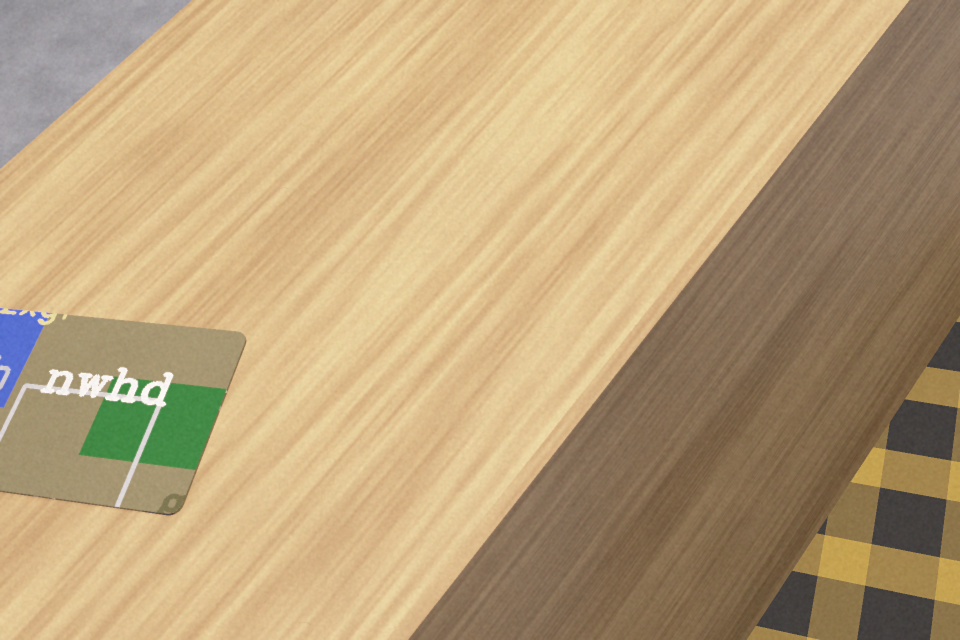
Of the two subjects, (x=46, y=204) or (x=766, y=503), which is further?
(x=766, y=503)

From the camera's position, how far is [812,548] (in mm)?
601

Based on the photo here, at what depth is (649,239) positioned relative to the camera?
33.7 centimetres

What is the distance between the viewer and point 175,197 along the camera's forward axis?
14.74 inches

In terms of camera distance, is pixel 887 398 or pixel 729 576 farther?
pixel 887 398

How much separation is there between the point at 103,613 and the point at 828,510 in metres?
0.395

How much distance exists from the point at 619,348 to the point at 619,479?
48 millimetres

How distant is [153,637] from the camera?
294 mm

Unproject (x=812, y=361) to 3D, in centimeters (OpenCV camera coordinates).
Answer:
(11.9, 1.5, 46.1)

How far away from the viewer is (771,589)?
577mm

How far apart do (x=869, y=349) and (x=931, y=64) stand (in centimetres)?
14.4

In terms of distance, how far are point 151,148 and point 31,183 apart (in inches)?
1.48

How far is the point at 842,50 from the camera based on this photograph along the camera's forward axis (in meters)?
0.365

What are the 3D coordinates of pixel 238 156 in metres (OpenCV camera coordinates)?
(-0.071, -0.048, 0.380)

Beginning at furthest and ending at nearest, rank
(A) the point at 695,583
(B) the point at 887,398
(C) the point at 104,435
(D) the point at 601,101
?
(B) the point at 887,398 → (A) the point at 695,583 → (D) the point at 601,101 → (C) the point at 104,435

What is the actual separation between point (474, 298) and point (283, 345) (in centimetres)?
5.1

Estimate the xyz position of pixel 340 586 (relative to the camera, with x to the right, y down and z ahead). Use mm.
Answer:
(-32, 61, 293)

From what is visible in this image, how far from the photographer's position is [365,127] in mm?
378

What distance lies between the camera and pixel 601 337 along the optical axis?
1.054 ft

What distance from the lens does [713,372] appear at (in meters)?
0.375

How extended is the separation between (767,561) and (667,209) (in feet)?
0.829

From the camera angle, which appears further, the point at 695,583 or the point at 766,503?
the point at 766,503

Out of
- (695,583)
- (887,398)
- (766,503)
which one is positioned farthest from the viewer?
(887,398)
